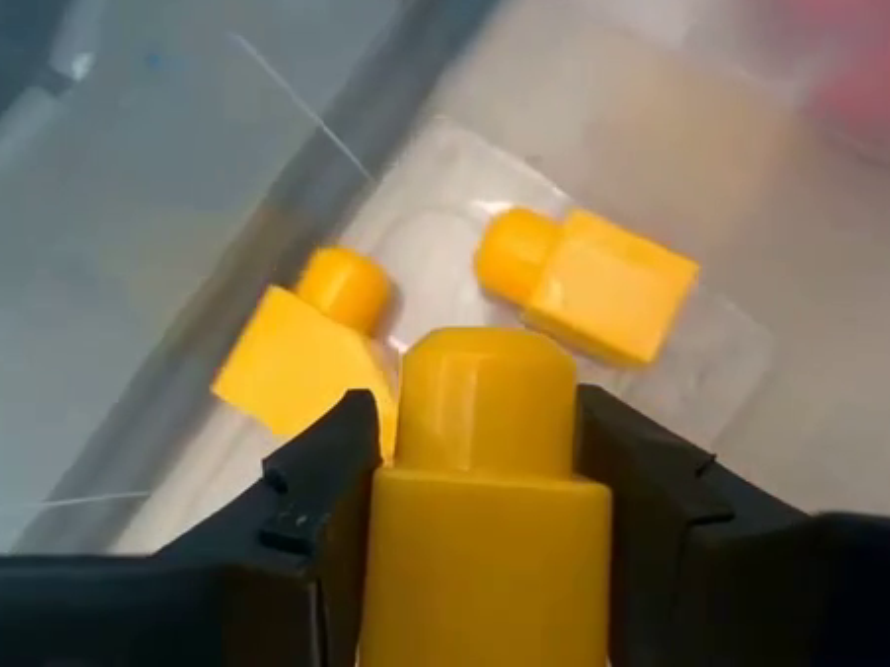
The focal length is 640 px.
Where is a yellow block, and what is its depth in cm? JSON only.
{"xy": [490, 521], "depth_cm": 7.5}
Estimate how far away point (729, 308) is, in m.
0.196
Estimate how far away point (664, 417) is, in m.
0.196
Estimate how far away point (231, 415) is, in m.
0.222
